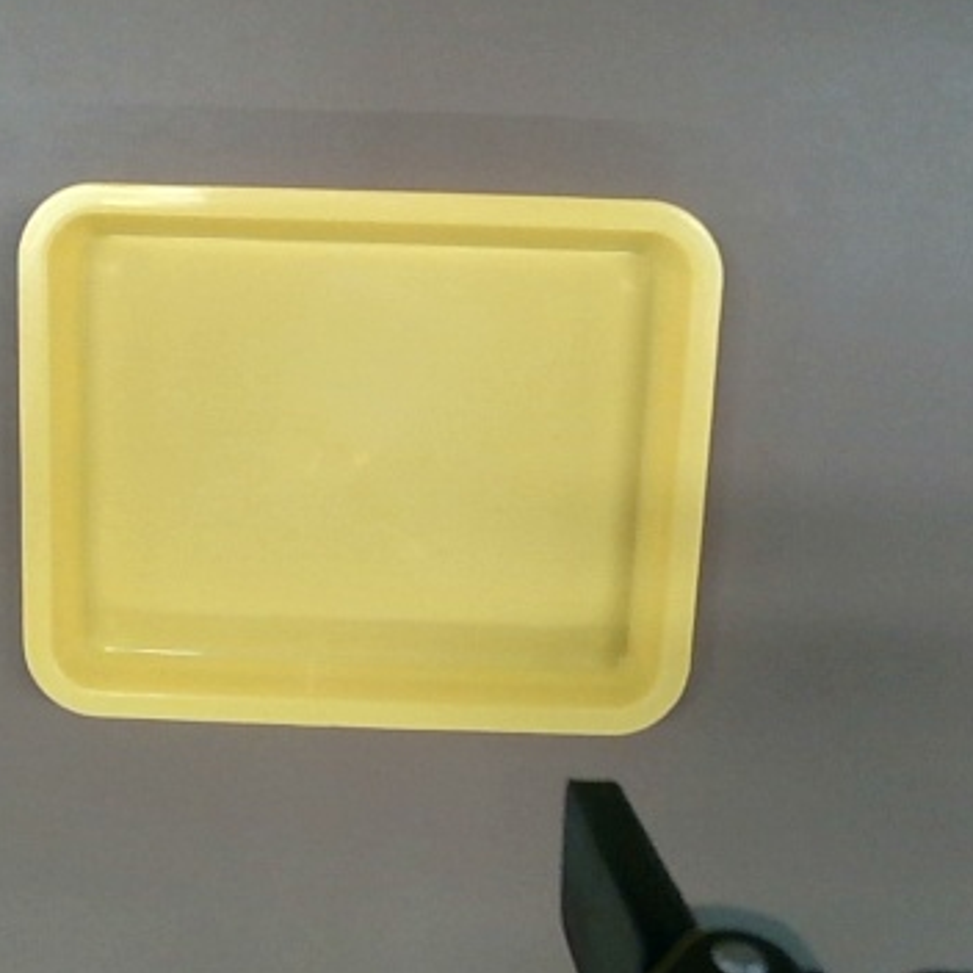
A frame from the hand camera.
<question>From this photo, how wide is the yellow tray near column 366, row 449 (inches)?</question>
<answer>13.2 in.</answer>
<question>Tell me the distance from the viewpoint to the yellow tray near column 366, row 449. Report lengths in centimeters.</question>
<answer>55.0 cm.</answer>
